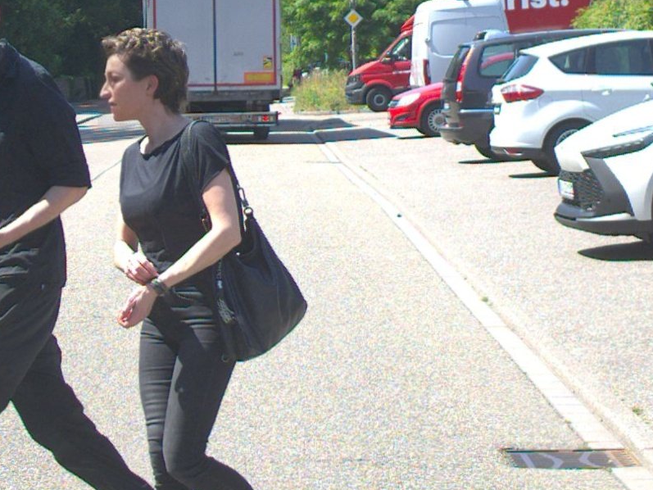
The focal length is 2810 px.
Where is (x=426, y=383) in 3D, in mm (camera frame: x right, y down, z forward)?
(482, 665, 13604)

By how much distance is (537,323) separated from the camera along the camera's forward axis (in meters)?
16.6

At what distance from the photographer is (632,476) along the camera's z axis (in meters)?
10.8

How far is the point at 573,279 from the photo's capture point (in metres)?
19.2

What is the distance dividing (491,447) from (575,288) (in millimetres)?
7101

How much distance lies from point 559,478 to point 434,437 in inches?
45.0

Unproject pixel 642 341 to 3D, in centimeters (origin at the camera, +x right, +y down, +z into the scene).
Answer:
(170, 52, 1523)

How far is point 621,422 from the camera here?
12.4 metres

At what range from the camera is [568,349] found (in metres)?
15.2

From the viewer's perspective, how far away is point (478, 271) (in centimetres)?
2058

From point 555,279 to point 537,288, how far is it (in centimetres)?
54

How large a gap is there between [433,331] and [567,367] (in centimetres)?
185

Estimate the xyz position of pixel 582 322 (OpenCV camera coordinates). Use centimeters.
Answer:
(149, 45, 1642)

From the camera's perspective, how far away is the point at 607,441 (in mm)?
11837

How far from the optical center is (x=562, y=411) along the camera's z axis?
1273 cm

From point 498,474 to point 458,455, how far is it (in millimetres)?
521

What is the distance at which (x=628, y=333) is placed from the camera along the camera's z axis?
1564cm
